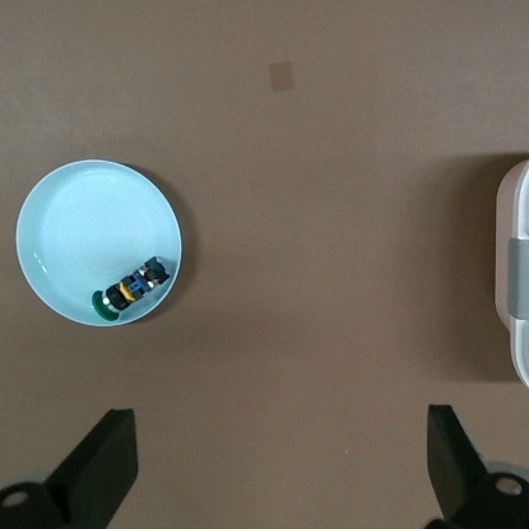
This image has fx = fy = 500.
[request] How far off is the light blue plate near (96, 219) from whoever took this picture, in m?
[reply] About 0.554 metres from the camera.
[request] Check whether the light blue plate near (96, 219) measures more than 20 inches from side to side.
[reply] No
